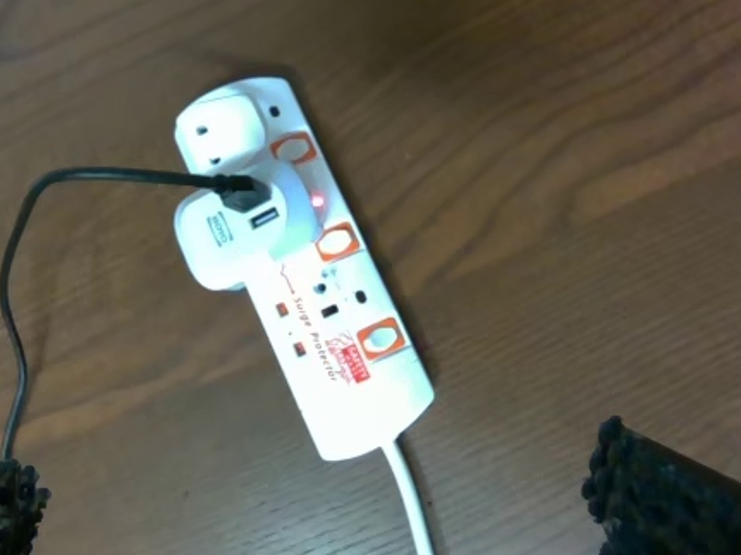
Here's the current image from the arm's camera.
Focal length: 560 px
**In 3D, how far are the fingertips from the white adaptor @ (286, 251)? Answer in inches. No need to be exact.**
7 inches

